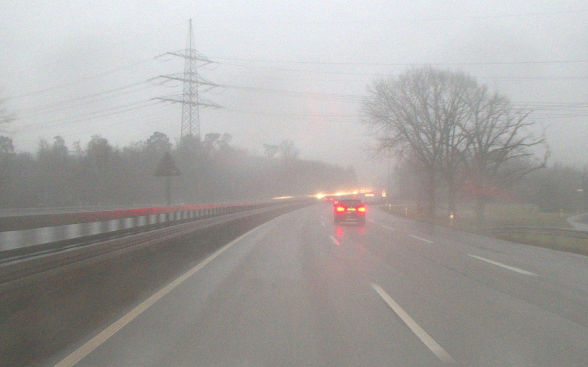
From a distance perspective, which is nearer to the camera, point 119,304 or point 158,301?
point 119,304

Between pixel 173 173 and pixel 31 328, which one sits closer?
pixel 31 328

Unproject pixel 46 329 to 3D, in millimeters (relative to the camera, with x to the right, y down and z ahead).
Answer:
(-2741, 1545, 7795)

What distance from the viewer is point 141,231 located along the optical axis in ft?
54.1

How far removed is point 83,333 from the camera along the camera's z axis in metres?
7.92

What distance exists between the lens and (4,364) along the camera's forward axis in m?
6.31

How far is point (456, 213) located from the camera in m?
47.4

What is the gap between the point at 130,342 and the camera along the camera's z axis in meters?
7.49

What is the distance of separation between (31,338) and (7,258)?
2.23 m

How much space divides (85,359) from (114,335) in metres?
1.21

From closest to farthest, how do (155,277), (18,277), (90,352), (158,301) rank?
(90,352), (18,277), (158,301), (155,277)

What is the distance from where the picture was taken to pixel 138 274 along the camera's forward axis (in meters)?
13.4

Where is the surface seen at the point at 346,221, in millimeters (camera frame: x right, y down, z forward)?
(3217, 2210, 42907)

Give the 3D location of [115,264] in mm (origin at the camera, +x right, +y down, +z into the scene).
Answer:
(-3869, 1664, 15266)

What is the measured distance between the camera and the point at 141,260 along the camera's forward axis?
1524 cm

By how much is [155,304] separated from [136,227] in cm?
626

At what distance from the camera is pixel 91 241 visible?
12.5 metres

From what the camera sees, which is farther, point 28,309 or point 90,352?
point 28,309

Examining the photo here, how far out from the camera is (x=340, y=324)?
874cm

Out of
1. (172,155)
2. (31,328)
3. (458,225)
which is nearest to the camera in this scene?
(31,328)

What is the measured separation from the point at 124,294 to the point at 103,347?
11.8 feet

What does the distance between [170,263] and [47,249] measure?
537 centimetres

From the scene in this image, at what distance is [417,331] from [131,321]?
3.54m
